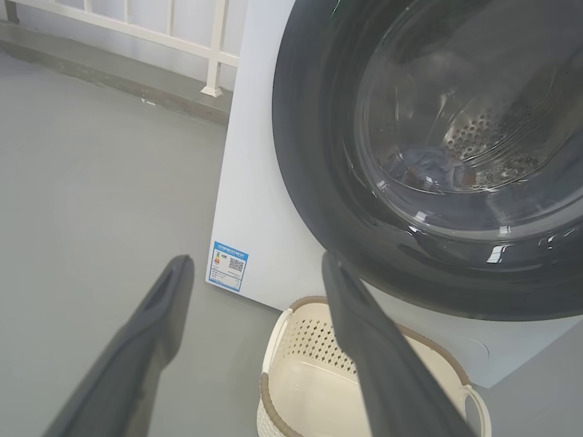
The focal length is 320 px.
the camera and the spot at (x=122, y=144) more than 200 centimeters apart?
no

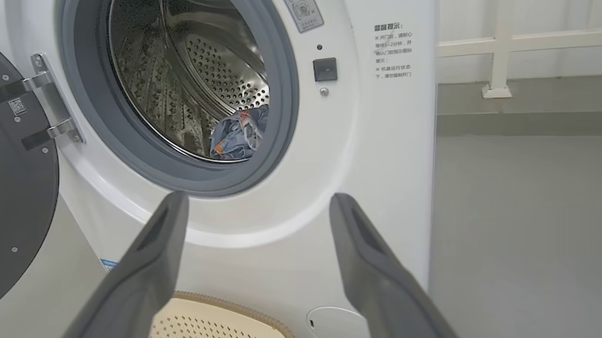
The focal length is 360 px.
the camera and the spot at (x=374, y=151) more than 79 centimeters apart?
no

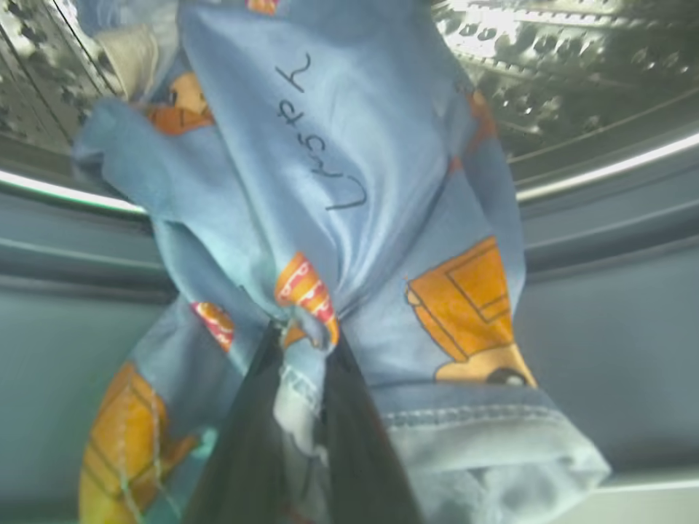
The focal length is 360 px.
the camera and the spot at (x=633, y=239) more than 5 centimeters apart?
yes

